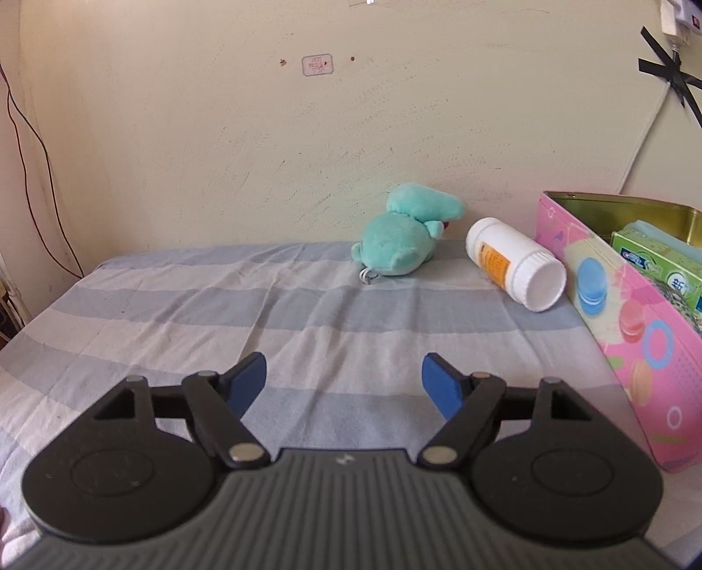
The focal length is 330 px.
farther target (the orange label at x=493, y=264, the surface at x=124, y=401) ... orange label at x=493, y=264
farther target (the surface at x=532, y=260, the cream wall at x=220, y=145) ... cream wall at x=220, y=145
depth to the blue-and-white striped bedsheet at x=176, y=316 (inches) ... 11.4
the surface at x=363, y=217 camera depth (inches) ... 15.5
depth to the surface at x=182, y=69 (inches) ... 12.2
